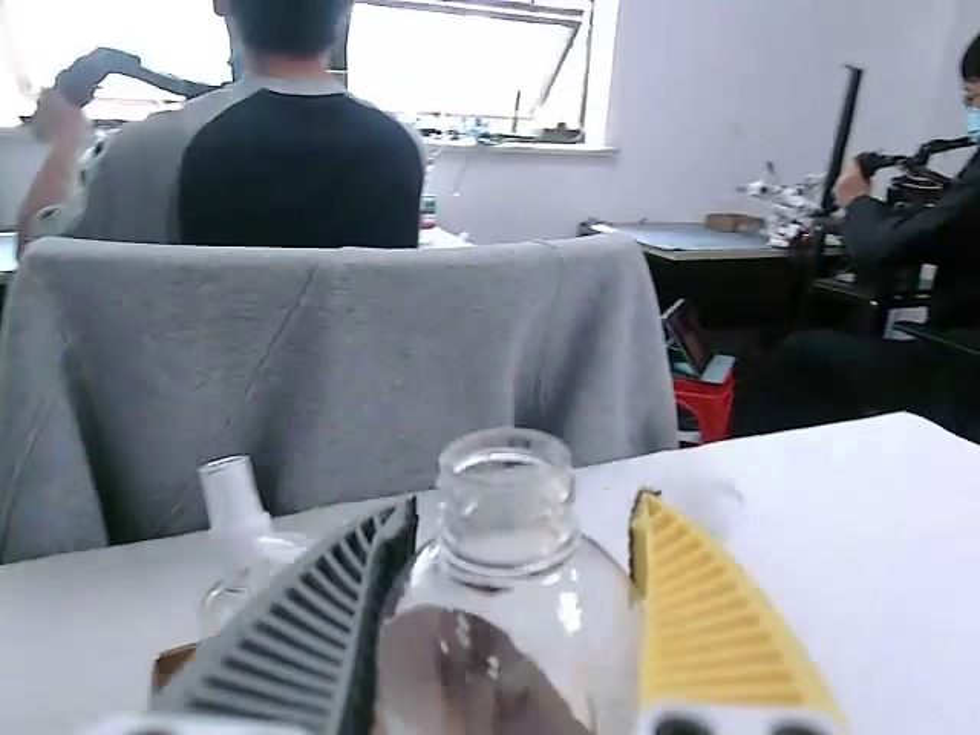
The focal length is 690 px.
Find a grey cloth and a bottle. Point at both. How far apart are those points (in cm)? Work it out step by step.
Grey cloth: at (155, 360), depth: about 46.2 cm
Bottle: at (509, 634), depth: about 9.4 cm
Gap in the image plane: about 23.0 cm
Depth gap = 46.2 - 9.4 = 36.8 cm
Distance = sqrt(gap in the image plane^2 + depth gap^2) = sqrt(23.0^2 + 36.8^2) = 43.4 cm
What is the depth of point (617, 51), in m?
2.285
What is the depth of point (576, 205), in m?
2.397
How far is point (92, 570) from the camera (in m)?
0.450
